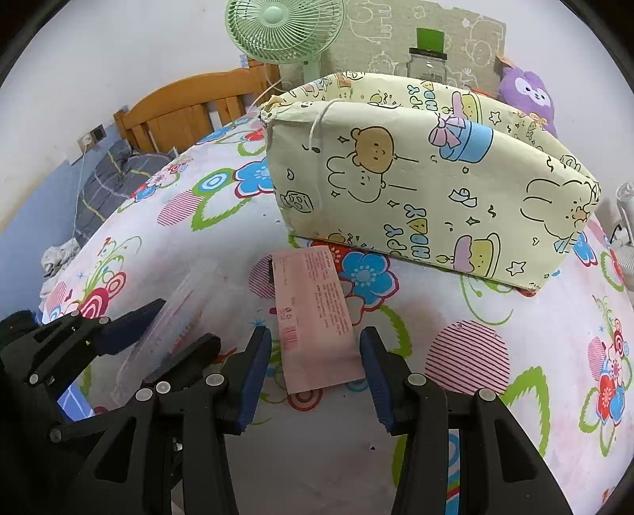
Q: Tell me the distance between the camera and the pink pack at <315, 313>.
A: Roughly 12.9 cm.
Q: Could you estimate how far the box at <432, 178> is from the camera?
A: Roughly 9.7 cm.
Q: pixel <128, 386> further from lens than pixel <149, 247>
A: No.
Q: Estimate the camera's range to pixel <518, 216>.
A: Roughly 9.0 cm.
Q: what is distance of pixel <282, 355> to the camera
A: Roughly 11.9 cm.
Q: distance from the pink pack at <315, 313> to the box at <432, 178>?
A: Roughly 9.0 cm.
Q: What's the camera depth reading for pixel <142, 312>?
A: Roughly 11.6 cm.
